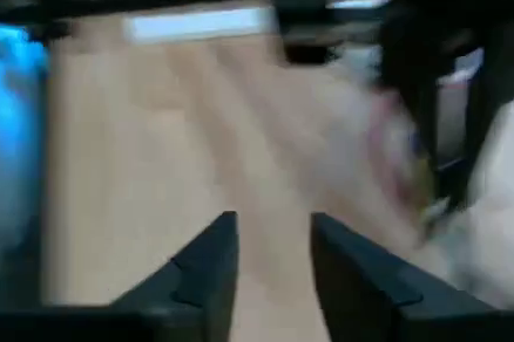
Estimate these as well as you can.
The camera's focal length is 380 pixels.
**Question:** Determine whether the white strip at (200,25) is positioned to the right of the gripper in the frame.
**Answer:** no

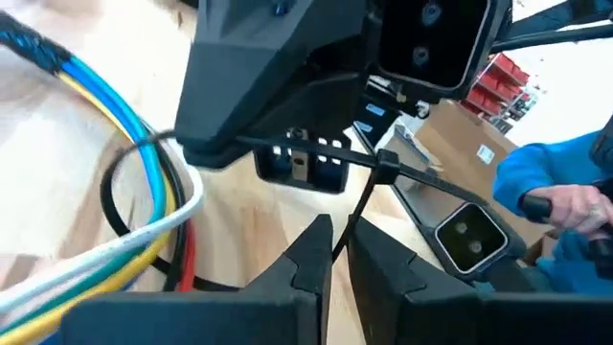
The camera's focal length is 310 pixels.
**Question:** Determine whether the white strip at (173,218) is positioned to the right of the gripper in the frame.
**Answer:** no

